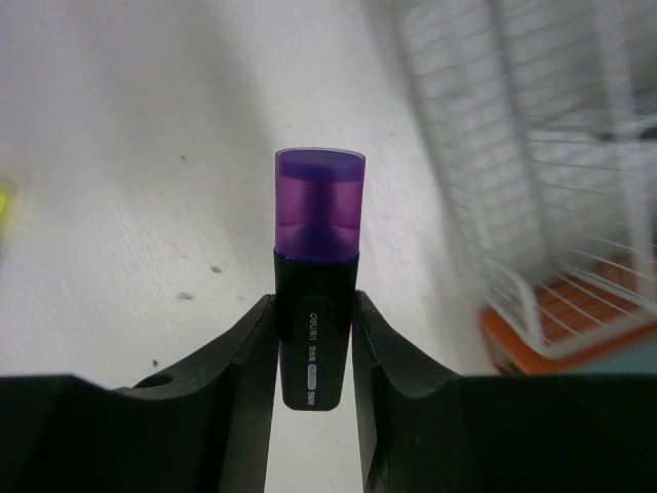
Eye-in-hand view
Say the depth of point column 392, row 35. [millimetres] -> 224 mm
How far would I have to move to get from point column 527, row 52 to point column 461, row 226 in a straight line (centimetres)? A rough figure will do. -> 11 cm
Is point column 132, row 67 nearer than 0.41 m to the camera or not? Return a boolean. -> true
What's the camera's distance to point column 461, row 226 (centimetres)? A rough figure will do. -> 26 cm
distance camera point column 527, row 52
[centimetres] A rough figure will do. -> 23 cm
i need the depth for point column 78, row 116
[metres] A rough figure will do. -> 0.22 m
